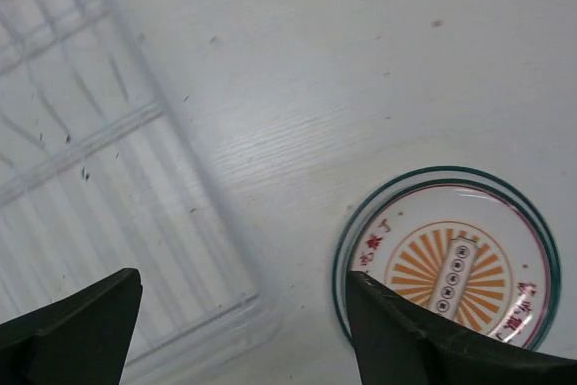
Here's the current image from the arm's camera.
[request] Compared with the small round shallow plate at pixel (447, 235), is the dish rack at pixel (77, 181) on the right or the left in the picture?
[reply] left
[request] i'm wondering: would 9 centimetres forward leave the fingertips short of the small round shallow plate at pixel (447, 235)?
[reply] yep
